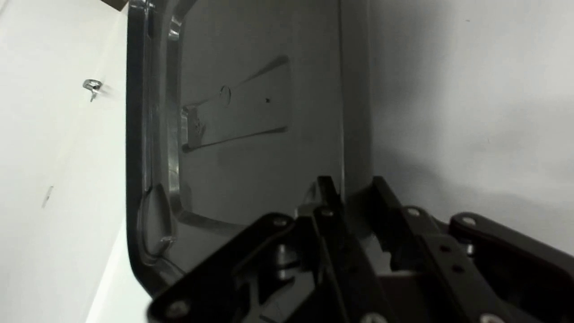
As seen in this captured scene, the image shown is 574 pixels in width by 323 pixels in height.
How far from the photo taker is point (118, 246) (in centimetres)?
59.7

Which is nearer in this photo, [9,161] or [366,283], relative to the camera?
[366,283]

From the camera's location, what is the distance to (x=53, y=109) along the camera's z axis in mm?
1993

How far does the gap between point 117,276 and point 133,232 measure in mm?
188

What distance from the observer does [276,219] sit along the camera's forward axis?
120 mm

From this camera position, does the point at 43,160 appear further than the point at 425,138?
Yes

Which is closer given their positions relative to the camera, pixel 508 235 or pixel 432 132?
pixel 508 235

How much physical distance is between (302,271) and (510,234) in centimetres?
7.3

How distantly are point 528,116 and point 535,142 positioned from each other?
17 mm

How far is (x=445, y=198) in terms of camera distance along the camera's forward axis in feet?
0.740

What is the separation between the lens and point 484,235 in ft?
0.366

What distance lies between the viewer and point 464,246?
0.380ft

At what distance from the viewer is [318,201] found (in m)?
0.150

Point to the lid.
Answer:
[250, 175]

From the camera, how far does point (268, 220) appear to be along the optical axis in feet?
0.393

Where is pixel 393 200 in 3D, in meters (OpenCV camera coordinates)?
(0.045, 0.016, 0.141)

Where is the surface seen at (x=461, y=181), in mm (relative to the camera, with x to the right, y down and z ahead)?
(115, 12, 221)
